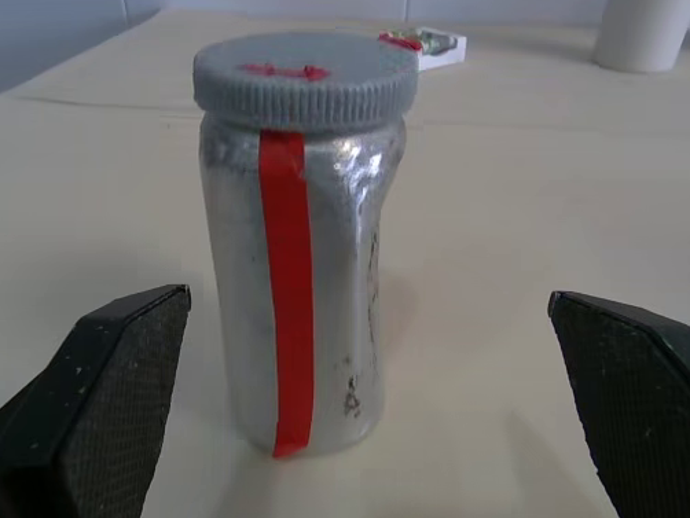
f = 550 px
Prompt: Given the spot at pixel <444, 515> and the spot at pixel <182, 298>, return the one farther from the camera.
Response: spot at pixel <444, 515>

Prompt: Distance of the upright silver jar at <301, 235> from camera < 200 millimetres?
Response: yes

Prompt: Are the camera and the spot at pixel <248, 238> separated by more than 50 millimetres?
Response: yes

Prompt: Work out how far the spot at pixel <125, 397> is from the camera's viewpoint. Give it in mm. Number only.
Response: 70

